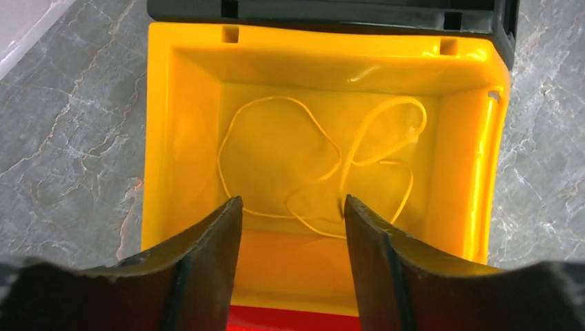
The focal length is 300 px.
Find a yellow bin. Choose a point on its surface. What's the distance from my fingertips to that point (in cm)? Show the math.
Where the fingertips would meet: pixel (292, 204), depth ≈ 14.9 cm
Yellow bin: pixel (160, 138), depth ≈ 12.7 cm
Forward = object depth − fingertip depth = 12.7 − 14.9 = -2.2 cm
Right of the fingertips ≈ -5.6 cm
Down from the fingertips ≈ -3.1 cm
Distance = √(forward² + right² + down²) = √((-2.2)² + (-5.6)² + (-3.1)²) = 6.8 cm
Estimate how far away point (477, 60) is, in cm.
11.9
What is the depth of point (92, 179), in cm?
20.9
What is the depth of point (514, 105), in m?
0.20
